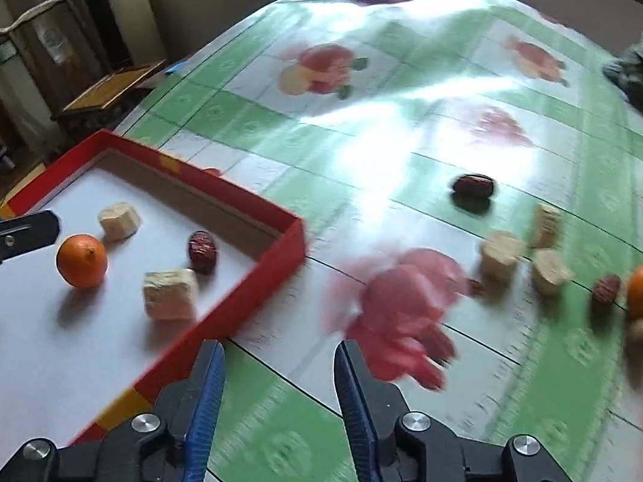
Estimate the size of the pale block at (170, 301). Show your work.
Real size ≈ 2.7 cm
Edge pixels: (170, 270), (170, 321)
Apparent size = 321 − 270 = 51 px
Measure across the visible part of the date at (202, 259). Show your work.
Real size ≈ 2.7 cm
Edge pixels: (202, 230), (202, 275)
Apparent size = 275 − 230 = 45 px
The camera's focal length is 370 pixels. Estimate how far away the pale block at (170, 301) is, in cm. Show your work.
Distance from the camera = focal length × real size ÷ apparent size = 370 × 2.7 ÷ 51 = 19.6 cm
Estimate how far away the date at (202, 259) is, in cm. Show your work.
Distance from the camera = focal length × real size ÷ apparent size = 370 × 2.7 ÷ 45 = 22.2 cm
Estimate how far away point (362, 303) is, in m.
0.195
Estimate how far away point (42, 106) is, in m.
1.594
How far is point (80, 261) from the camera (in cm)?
21.1
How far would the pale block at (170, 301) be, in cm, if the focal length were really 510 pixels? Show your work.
Distance from the camera = focal length × real size ÷ apparent size = 510 × 2.7 ÷ 51 = 27.0 cm
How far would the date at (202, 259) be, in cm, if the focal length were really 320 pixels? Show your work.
Distance from the camera = focal length × real size ÷ apparent size = 320 × 2.7 ÷ 45 = 19.2 cm
